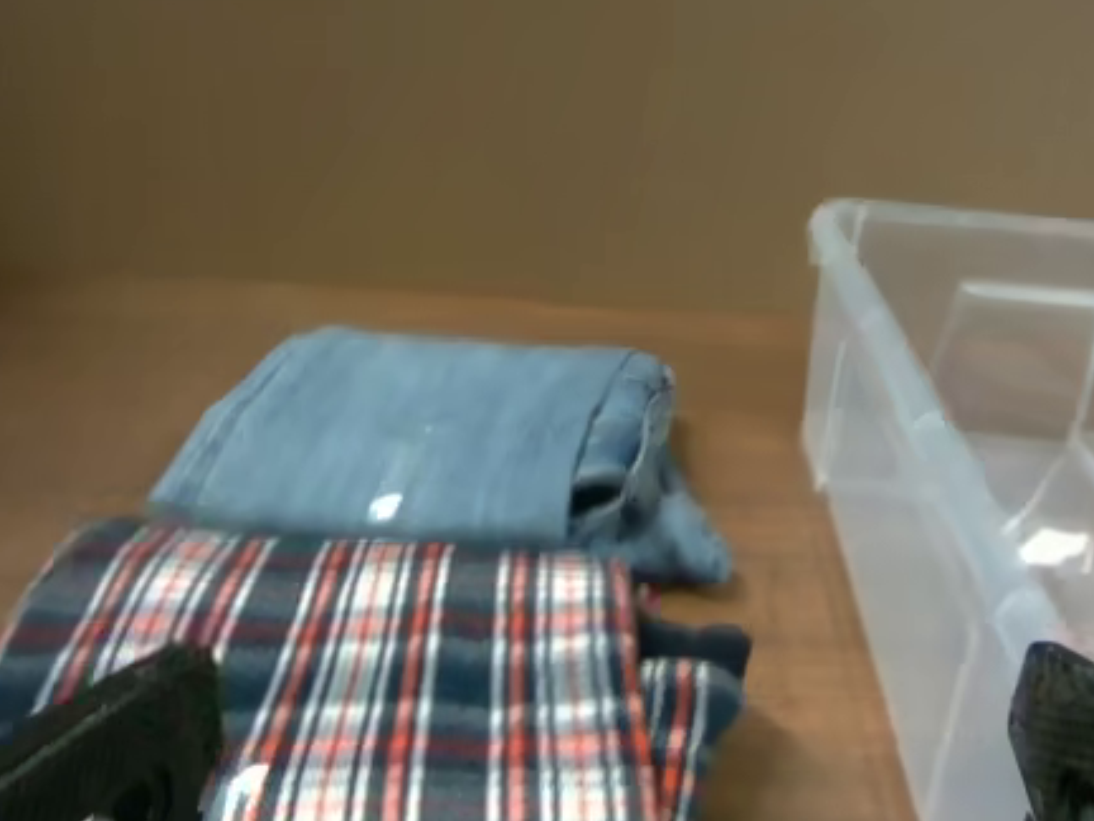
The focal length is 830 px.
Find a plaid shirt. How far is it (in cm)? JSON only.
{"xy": [449, 715], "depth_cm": 25.4}
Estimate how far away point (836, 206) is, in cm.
45.1
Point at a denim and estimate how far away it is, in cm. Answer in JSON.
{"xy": [386, 437], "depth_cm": 38.5}
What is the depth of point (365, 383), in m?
0.426
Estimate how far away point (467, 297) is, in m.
0.639
